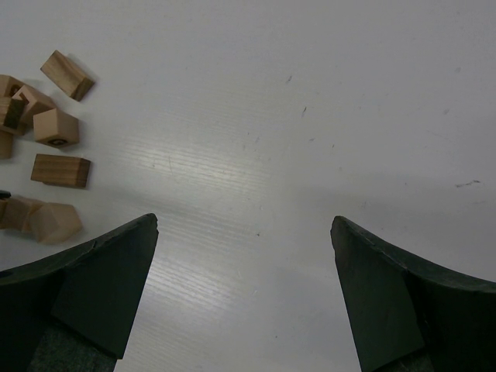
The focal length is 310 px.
After a pan to centre the lettered block seen at <56, 128> that goes twice as far as needed, on which side of centre does the lettered block seen at <56, 128> end up, right or left? right
If the camera turned toward the darker brown block seen at <59, 170> and badly overshot, from which edge of the view would the darker brown block seen at <59, 170> leave, left or right? right
